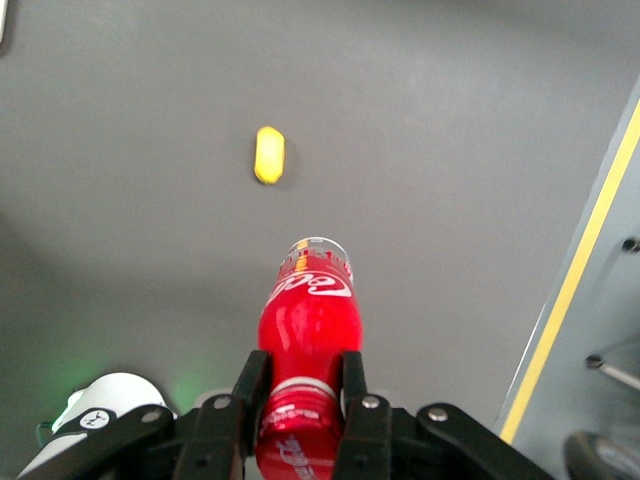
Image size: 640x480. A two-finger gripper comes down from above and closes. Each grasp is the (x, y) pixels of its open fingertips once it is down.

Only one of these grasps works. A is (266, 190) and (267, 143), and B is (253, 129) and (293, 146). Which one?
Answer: B

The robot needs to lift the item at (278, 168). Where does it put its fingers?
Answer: [[251, 153], [290, 157]]

